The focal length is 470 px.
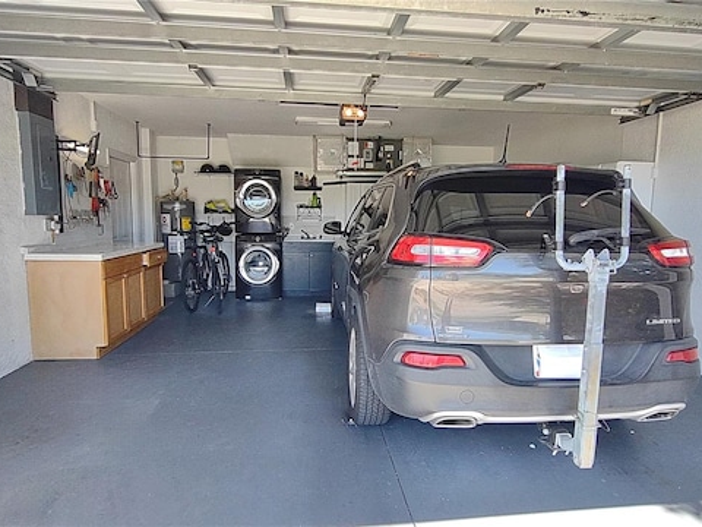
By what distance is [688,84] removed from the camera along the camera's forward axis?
11.6ft

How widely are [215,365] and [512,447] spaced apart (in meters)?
2.48

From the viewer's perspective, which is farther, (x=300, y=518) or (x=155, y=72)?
(x=155, y=72)

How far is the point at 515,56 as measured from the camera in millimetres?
2988

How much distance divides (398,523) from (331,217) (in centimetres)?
636

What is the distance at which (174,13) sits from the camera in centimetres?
267

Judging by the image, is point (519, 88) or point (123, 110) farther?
point (123, 110)

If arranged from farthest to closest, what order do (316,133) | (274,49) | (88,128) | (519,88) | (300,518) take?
(316,133), (88,128), (519,88), (274,49), (300,518)

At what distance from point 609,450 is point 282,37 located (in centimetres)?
302

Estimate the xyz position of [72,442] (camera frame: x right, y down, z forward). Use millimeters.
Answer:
(-1560, 1003, 2636)

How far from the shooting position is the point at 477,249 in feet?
6.49

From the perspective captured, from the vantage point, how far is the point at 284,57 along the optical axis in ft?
10.5

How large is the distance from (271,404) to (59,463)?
1213 mm

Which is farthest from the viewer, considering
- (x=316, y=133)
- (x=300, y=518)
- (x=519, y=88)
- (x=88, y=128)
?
(x=316, y=133)

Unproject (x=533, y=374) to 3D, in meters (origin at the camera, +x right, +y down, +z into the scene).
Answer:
(0.79, 0.48, 2.02)

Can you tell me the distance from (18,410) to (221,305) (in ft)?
11.2

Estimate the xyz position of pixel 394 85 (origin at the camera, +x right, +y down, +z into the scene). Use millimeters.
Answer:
(377, -1551, 4078)

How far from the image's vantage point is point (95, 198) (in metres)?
5.31

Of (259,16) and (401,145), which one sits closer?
(259,16)

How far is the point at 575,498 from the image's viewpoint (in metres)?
2.14

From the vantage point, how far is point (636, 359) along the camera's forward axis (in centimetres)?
206

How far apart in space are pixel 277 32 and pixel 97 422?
103 inches

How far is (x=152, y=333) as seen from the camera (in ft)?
16.6
